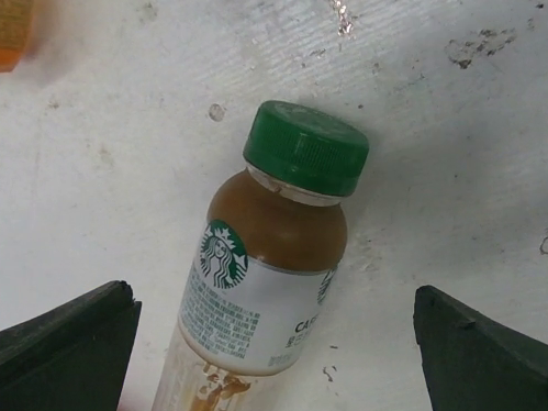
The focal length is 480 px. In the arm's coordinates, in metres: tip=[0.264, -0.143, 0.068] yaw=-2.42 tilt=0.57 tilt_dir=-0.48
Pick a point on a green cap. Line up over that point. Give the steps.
Green cap: at (305, 147)
Going straight down, the gripper lands at: (277, 283)
Error right in the picture ~ 0.006 m
Error up in the picture ~ 0.044 m
Picture right, in the arm's axes = (cos(yaw), sin(yaw)) = (cos(-2.42), sin(-2.42)) = (-0.751, -0.661)
Picture up, in the arm's axes = (-sin(yaw), cos(yaw)) = (0.661, -0.751)
Move = error right * picture right + error up * picture up = 0.006 * (-0.751, -0.661) + 0.044 * (0.661, -0.751) = (0.025, -0.037) m
Target = tip + move = (0.264, -0.143) + (0.025, -0.037) = (0.289, -0.180) m
Length of the move = sqrt(0.025**2 + (-0.037)**2) = 0.045 m
Lined up before the move (within 0.02 m)? 0.045 >= 0.02, so no
